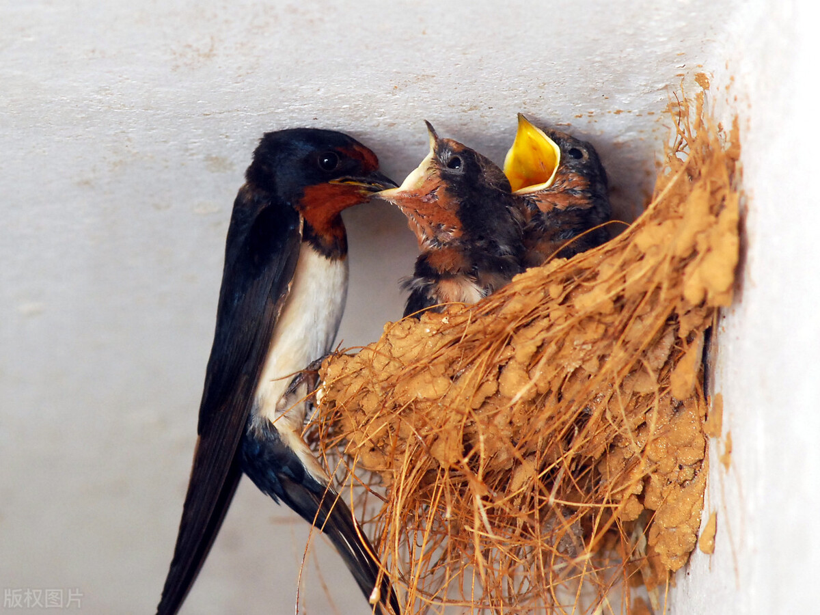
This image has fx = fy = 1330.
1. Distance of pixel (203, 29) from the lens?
24.4 cm
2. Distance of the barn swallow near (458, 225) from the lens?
28.0 cm
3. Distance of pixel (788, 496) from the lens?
20.2 cm
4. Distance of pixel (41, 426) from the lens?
32.4 cm
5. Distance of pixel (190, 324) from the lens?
32.0 cm
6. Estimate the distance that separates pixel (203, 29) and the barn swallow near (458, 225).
6.9 cm
